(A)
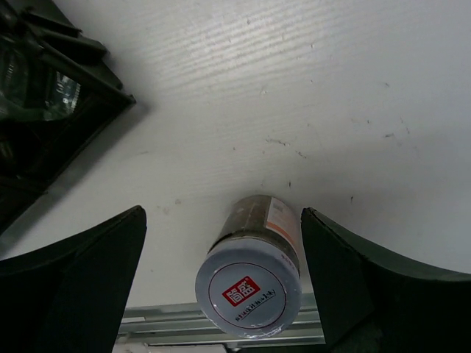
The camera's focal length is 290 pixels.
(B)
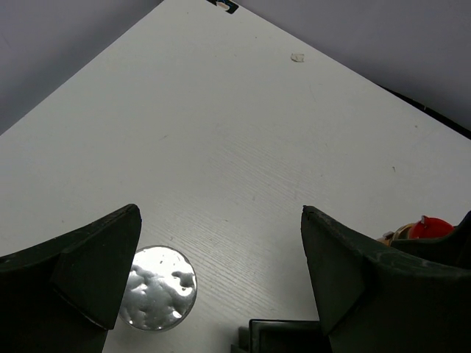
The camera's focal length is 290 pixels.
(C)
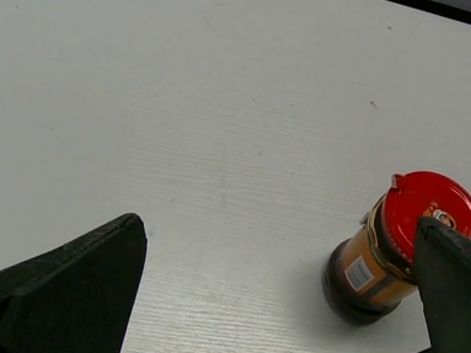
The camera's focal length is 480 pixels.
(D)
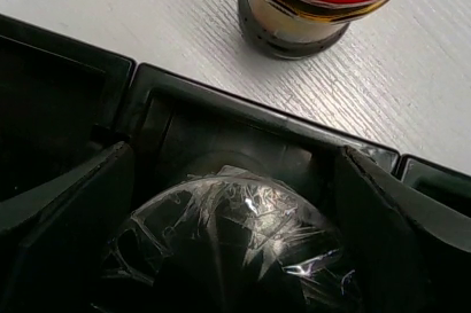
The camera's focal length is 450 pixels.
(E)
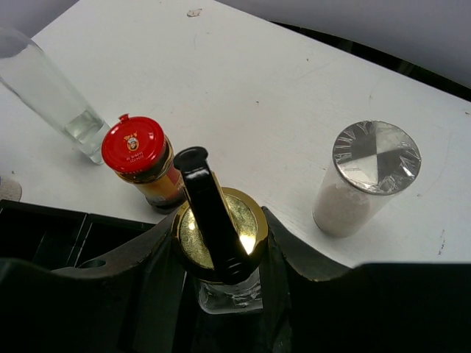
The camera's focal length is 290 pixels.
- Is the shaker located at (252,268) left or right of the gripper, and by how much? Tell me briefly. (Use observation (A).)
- Roughly 1.6 cm to the right.
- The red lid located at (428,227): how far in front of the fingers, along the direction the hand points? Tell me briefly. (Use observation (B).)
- The red lid located at (428,227): 5.9 cm.
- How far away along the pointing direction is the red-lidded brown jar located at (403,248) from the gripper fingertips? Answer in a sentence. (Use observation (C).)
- I'd say 6.1 cm.
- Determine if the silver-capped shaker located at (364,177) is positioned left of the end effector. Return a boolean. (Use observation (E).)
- false
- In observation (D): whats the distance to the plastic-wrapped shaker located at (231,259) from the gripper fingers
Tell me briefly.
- Around 5.2 cm, I'd say.
